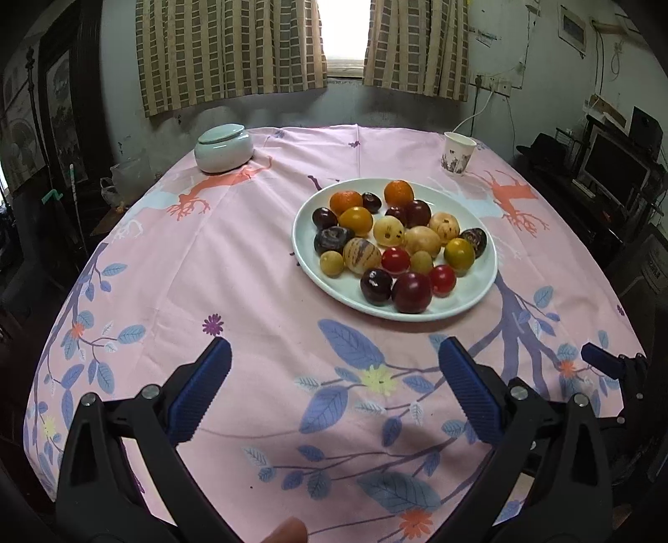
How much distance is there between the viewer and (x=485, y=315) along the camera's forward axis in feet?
0.813

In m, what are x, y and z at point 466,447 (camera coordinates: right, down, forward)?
(0.111, 0.152, 0.152)

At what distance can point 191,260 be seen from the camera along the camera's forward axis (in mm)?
305

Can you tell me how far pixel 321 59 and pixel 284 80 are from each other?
0.617 feet

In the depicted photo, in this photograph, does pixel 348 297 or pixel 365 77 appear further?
pixel 365 77

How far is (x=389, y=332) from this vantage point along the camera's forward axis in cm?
23.9

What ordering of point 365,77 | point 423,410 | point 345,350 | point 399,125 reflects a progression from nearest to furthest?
point 423,410 → point 345,350 → point 365,77 → point 399,125

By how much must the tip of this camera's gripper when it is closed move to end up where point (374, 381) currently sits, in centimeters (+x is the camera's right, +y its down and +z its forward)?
(3.5, 6.7, 7.5)

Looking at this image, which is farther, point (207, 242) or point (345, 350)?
point (207, 242)

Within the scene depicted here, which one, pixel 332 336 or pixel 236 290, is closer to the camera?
pixel 332 336

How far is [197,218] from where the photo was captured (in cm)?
37.2

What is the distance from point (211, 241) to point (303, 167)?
25.2 cm

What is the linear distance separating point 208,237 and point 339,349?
0.808ft

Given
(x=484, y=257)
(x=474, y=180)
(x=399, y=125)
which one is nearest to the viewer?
(x=484, y=257)

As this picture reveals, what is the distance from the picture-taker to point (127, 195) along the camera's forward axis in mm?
822

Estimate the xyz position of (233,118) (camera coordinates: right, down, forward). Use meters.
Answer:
(-0.488, -0.708, 1.030)

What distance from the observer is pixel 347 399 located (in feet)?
0.627

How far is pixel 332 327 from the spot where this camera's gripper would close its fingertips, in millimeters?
116

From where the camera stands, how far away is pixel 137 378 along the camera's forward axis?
18.6 centimetres

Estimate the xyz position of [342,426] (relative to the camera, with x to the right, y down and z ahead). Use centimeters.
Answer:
(0.6, 12.8, 17.5)

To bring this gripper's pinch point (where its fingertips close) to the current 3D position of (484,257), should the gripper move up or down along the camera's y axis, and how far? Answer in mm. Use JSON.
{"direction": "up", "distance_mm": 44}

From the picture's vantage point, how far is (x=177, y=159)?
1.128 metres

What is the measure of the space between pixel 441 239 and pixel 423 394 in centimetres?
19.3

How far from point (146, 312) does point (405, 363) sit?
29.3cm

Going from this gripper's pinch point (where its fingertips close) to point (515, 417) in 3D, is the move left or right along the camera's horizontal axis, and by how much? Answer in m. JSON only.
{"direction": "right", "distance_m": 0.055}

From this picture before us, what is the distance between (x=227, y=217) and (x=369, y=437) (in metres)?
0.351

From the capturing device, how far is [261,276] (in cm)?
29.0
